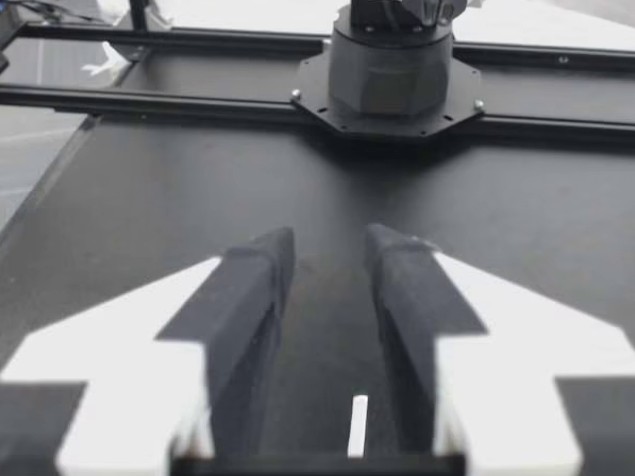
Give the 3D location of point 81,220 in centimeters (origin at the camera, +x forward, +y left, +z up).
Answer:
(59.2, 20.6, 1.5)

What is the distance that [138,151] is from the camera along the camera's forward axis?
26.72 inches

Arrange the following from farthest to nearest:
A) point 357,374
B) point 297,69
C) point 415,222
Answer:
point 297,69, point 415,222, point 357,374

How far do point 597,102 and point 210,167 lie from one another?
43.6cm

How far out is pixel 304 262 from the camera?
546 mm

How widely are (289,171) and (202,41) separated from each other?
31.8 cm

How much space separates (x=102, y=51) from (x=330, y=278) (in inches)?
21.05

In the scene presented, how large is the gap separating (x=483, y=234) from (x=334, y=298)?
149 millimetres

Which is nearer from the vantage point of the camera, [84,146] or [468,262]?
[468,262]

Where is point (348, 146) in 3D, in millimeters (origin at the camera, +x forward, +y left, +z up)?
(685, -31, 93)

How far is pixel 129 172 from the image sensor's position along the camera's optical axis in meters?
0.650

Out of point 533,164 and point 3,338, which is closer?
point 3,338

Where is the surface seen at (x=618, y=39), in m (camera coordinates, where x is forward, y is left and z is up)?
(0.883, -0.391, 0.258)

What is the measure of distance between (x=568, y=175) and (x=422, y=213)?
15.8 centimetres

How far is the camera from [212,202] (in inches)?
24.06

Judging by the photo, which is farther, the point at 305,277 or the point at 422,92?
the point at 422,92

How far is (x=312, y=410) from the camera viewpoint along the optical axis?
435 mm

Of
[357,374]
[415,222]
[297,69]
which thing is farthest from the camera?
[297,69]

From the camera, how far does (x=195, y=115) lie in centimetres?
73.2

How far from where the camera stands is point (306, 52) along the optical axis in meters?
0.859

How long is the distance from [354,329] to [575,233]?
0.224 metres

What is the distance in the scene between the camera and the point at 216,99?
28.84 inches

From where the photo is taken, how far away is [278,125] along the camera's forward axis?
0.717 meters
